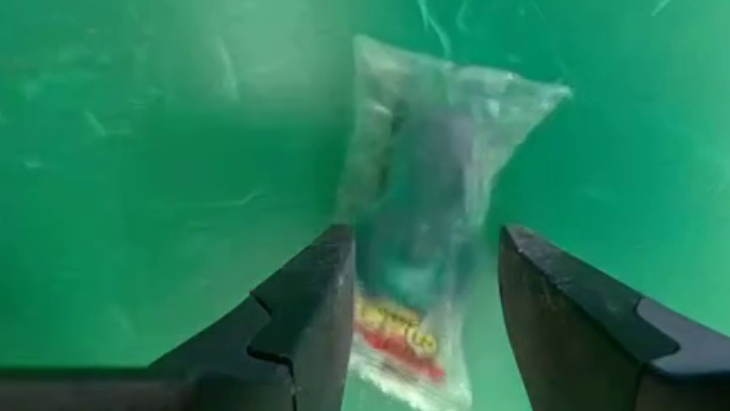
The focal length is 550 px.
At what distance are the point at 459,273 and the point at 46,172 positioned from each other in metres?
0.09

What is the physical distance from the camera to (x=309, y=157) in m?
0.11

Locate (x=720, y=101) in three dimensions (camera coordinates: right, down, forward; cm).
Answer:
(6.9, -2.0, 10.2)

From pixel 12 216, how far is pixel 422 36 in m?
0.10

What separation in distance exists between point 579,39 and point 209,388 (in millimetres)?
92

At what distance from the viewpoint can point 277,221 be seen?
0.12 metres

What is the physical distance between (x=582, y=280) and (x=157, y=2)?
0.304 feet

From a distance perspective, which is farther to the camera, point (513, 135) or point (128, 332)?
point (128, 332)

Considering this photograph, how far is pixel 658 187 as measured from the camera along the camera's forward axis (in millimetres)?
108

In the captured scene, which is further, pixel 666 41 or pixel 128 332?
pixel 128 332

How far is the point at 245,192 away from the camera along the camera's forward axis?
117 millimetres

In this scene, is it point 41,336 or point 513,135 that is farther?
point 41,336

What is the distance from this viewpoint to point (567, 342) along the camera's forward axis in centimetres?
7.7

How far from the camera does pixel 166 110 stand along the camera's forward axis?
113 millimetres

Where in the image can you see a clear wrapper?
(425, 234)

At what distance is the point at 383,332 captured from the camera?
113 millimetres

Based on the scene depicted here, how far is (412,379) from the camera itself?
0.12 m

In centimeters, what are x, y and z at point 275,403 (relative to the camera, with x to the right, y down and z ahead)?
(-0.9, 1.9, 5.5)
